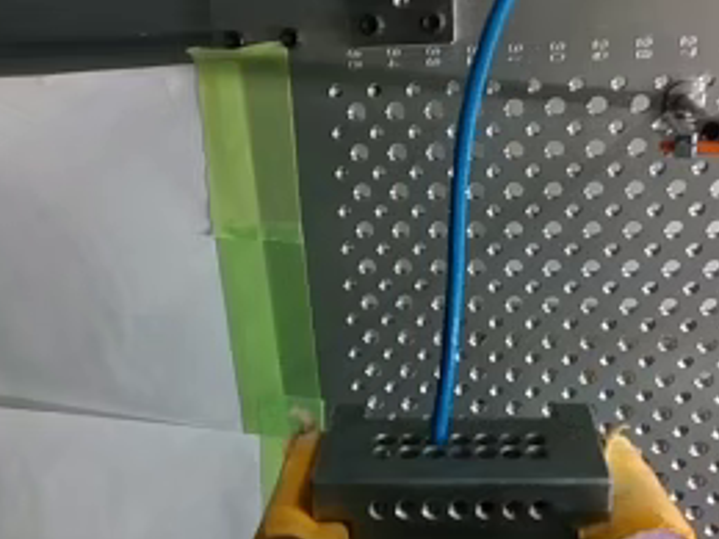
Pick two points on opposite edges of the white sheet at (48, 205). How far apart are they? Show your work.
Real size ≈ 19.9 cm
Opposite edges: (48, 78), (48, 407)
Apparent size = 407 − 78 = 329 px
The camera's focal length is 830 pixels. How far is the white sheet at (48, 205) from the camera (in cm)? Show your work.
Depth = focal length × real size / apparent size = 830 × 19.9 / 329 = 50.2 cm
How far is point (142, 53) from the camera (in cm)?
43.4
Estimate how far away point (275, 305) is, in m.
0.466
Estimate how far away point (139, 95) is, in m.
0.437
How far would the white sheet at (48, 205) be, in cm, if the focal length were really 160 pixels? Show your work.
Depth = focal length × real size / apparent size = 160 × 19.9 / 329 = 9.7 cm
